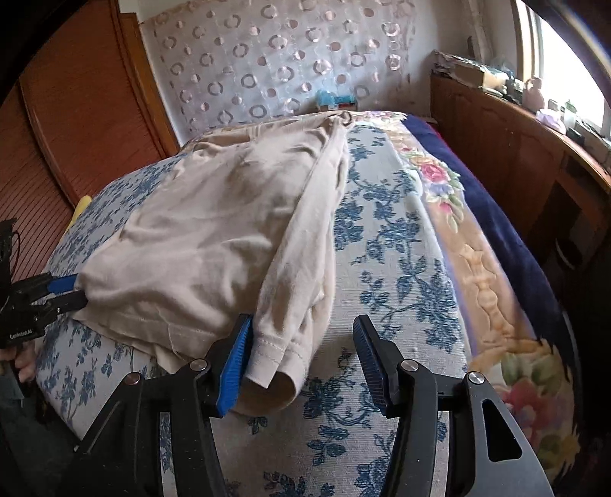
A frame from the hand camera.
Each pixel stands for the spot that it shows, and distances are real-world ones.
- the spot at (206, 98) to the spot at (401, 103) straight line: 1.72 m
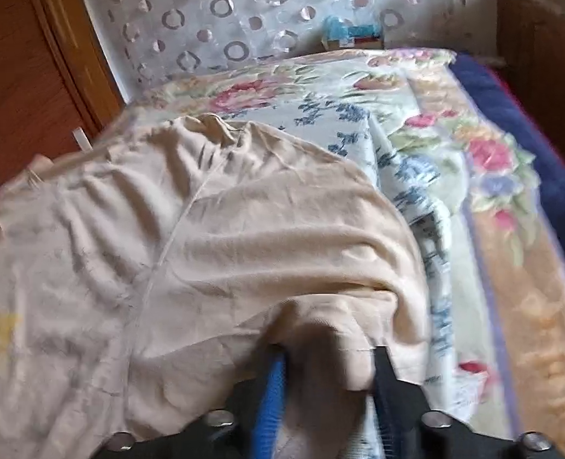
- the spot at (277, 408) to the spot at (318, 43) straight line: 1.48 m
